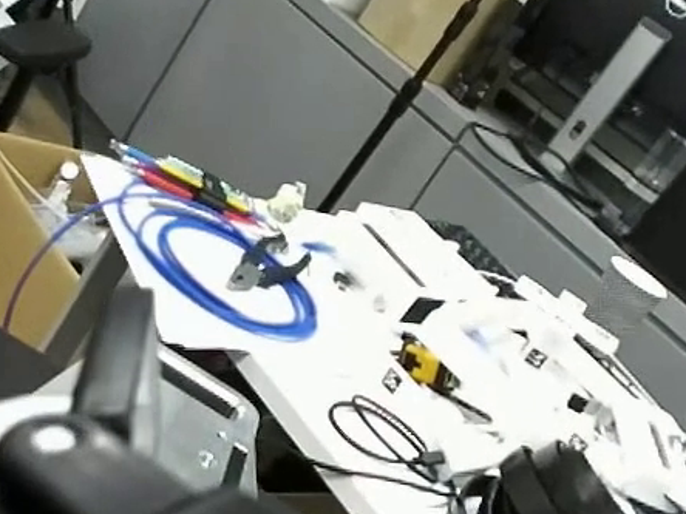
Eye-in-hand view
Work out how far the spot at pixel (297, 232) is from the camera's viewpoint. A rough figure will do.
1.4 m.
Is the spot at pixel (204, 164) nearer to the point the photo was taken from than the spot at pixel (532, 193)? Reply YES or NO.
NO.
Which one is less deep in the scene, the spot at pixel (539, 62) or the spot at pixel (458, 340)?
The spot at pixel (458, 340).
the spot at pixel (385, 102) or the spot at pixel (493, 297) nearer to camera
The spot at pixel (493, 297).
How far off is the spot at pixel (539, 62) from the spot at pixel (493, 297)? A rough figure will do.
1.3 m.
